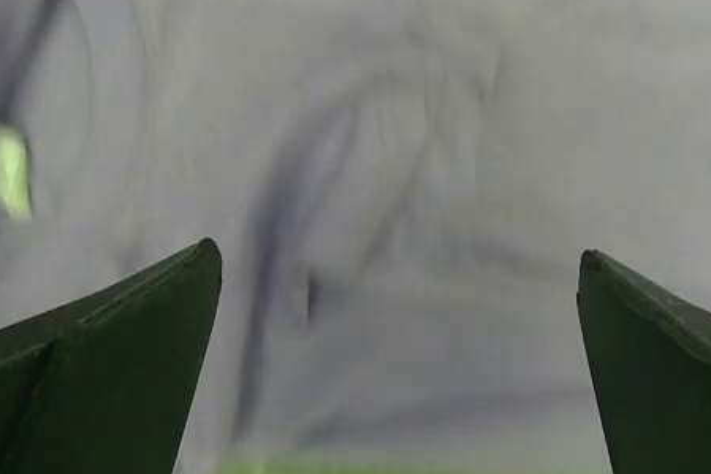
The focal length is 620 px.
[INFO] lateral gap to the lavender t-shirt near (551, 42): 0.065m right
